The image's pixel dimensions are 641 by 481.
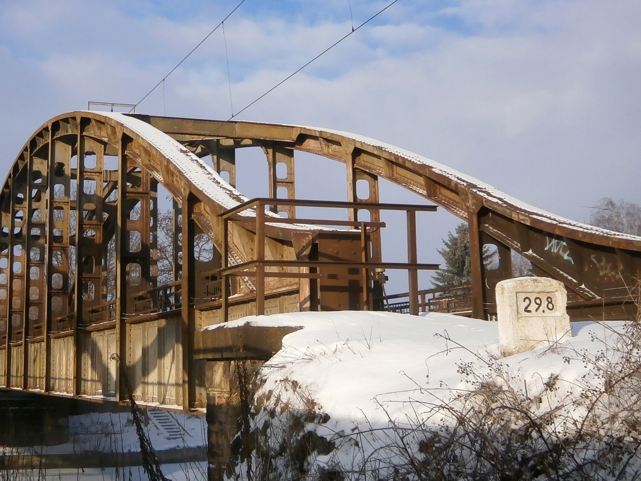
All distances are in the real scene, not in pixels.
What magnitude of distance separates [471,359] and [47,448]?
27490 mm

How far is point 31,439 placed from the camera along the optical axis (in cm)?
2750

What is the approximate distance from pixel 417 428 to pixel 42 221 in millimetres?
25121

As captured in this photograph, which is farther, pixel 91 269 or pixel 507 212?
pixel 91 269

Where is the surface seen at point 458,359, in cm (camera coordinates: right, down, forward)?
(93, 80, 493)

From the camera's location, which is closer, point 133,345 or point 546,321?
point 546,321

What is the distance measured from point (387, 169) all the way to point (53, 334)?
31.6ft

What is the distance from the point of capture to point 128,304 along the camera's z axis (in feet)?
47.0

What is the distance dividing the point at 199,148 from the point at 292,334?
1262 centimetres

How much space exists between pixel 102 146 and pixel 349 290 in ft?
44.4

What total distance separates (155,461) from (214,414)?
3.53 m

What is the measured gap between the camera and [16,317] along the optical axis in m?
28.1

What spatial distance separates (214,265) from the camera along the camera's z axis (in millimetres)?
17311

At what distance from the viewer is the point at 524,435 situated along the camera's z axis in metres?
3.52

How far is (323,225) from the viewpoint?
8.54m

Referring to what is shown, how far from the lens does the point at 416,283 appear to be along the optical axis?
8.90m

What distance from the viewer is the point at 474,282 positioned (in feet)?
32.2

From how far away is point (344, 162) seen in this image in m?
14.1

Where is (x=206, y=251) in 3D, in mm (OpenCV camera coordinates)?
(-5829, 587, 37537)

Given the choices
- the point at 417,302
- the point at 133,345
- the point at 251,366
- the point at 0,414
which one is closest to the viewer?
the point at 251,366

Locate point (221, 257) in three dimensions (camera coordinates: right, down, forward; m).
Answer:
(-1.30, 0.23, 9.62)

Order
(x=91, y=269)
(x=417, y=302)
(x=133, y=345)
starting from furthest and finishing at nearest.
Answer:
(x=91, y=269), (x=133, y=345), (x=417, y=302)

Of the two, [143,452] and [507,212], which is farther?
[507,212]
